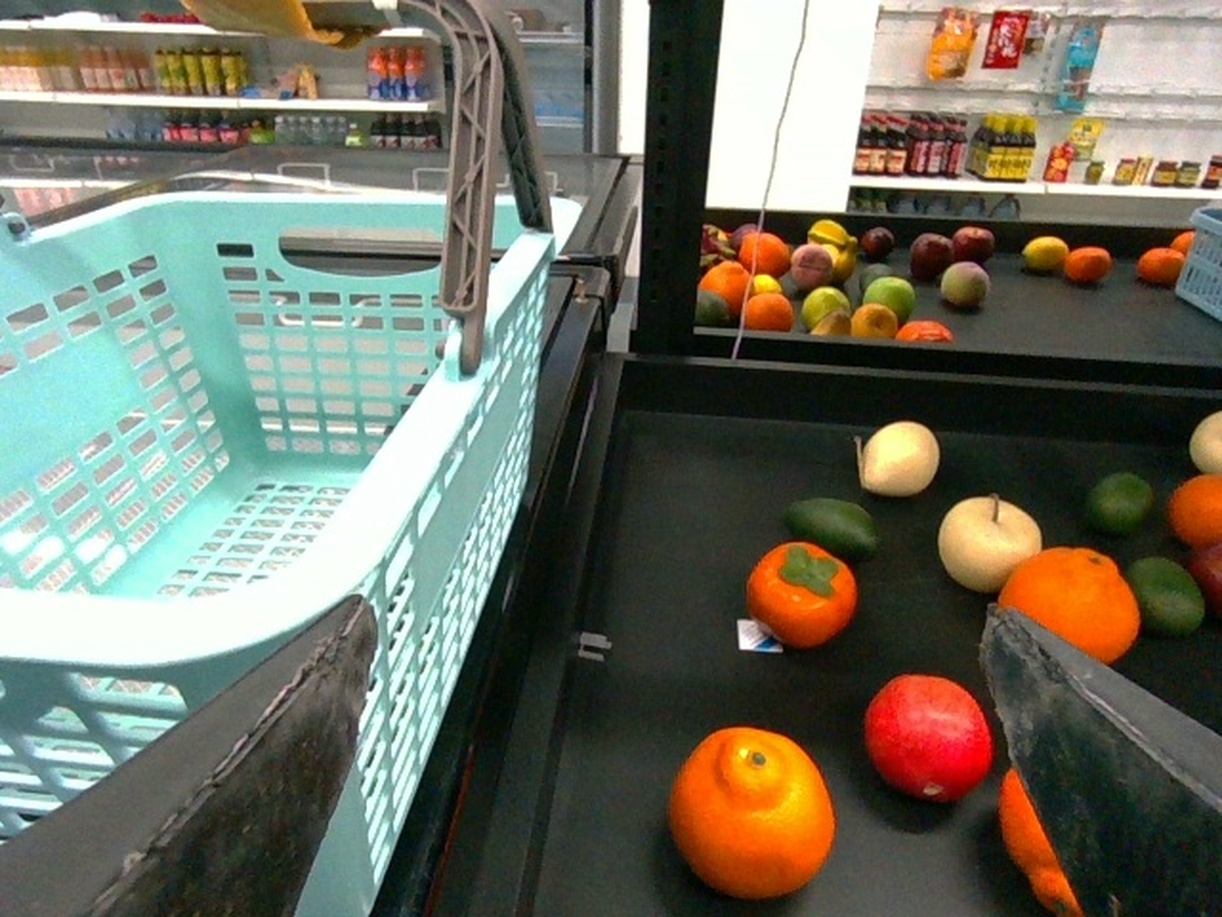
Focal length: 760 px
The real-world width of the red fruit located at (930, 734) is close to 80 mm.
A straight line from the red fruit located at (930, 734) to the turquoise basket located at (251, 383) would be 508 mm long.
